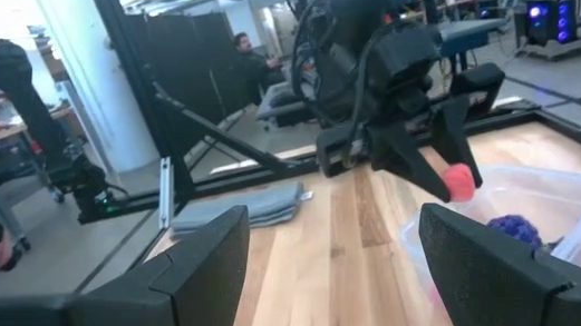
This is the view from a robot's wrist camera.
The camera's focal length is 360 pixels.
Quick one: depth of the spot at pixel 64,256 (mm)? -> The depth is 2757 millimeters.
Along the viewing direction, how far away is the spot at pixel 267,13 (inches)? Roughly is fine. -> 178 inches, roughly.
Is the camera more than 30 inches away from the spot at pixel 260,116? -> yes
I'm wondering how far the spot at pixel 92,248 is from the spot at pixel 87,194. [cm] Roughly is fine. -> Somewhere around 226 centimeters.
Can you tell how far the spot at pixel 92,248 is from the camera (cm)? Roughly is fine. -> Somewhere near 276 centimeters.
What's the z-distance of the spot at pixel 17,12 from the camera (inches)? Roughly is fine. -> Around 151 inches.
